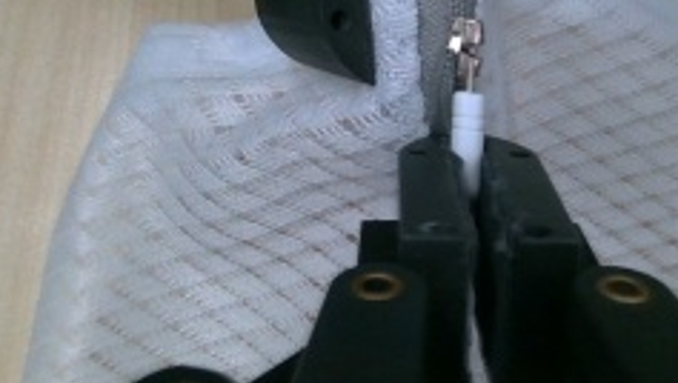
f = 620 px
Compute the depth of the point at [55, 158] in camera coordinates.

6.3 in

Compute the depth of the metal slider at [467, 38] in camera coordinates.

3.7 in

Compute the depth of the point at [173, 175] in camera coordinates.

6.2 in

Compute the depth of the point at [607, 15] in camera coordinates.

6.7 in

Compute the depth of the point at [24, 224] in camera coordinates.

6.1 in

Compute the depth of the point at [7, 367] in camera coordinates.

5.8 in

